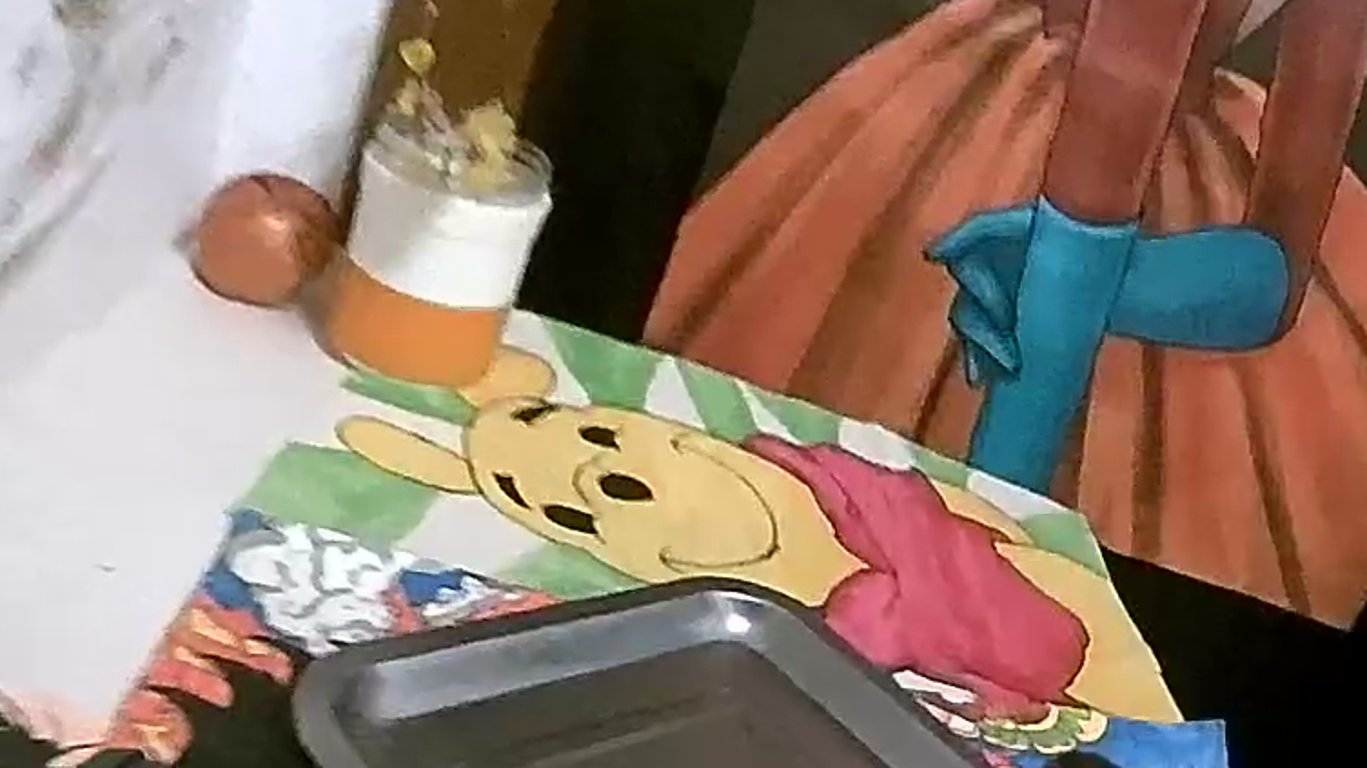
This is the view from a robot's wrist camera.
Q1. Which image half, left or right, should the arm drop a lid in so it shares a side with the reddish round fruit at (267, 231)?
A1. left

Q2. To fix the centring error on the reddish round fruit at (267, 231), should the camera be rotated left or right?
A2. left

